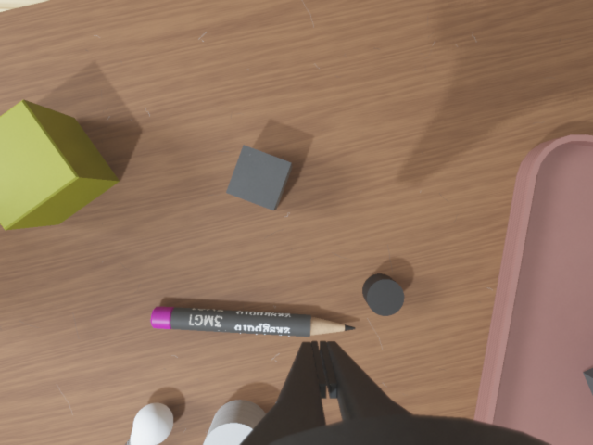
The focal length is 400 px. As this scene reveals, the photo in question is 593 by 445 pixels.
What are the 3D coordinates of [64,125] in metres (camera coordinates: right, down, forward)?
(-0.122, -0.051, 0.211)

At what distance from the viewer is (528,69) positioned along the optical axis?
22.7cm

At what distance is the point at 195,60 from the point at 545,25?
19.9cm

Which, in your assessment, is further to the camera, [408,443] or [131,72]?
[131,72]

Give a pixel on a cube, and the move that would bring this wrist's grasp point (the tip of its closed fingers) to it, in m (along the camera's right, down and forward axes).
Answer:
[259, 178], offset (-0.027, -0.066, 0.067)

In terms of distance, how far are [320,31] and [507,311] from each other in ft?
0.618

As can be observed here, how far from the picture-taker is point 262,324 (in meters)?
0.225

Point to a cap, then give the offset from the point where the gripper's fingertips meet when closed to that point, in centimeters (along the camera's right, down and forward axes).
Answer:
(383, 295), offset (4.0, -0.3, 7.9)

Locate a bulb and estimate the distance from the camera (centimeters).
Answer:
(151,425), 22.1 centimeters

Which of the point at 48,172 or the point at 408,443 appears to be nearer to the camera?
the point at 408,443

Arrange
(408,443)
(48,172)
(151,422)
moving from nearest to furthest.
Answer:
(408,443) → (48,172) → (151,422)

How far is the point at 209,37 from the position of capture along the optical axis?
228 millimetres

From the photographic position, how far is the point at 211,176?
0.233m

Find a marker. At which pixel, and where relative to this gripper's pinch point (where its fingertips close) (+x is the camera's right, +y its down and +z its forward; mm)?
[243, 322], offset (-38, 13, 86)

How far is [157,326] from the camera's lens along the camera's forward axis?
0.227 metres

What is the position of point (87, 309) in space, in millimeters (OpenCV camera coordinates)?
(-124, 52, 238)

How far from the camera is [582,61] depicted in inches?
8.92

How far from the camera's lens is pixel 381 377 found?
23.9 centimetres

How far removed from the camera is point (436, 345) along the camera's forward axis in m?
0.237

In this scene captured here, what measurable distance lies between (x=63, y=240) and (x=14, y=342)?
69mm

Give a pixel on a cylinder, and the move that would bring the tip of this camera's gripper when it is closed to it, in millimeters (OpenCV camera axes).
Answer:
(233, 423), offset (-41, 65, 76)

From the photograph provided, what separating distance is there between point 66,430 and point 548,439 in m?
0.289
